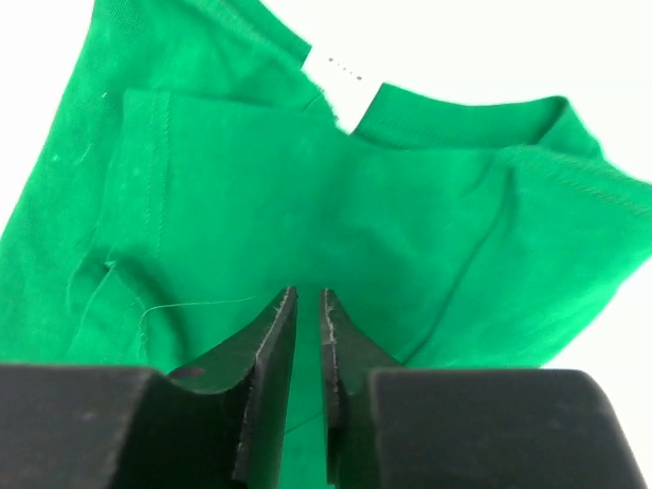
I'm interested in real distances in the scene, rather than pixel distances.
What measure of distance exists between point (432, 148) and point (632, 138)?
0.084 meters

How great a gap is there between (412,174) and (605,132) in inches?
3.32

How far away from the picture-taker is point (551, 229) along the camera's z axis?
16.0cm

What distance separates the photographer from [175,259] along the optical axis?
181 millimetres

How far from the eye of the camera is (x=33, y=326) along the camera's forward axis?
0.189 meters

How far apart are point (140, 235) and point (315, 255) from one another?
78 millimetres

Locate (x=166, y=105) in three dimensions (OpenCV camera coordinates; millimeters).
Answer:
(-68, -59, 176)

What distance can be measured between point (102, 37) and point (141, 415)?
0.629 feet

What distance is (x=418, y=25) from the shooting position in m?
0.177

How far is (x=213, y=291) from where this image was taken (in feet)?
0.594

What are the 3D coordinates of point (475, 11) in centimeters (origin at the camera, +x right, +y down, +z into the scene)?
(6.3, -9.8, 17.5)

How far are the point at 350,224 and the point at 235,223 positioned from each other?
5.0 centimetres

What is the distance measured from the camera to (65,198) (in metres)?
0.187

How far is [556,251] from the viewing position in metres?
0.161

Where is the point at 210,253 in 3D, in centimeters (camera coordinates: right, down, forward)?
(-5.0, 0.4, 18.0)

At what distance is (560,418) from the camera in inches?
1.27

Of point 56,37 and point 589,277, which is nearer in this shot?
point 589,277

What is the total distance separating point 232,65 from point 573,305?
0.172 m

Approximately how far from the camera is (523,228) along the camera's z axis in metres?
0.161

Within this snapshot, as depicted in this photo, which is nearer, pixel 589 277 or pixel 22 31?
pixel 589 277
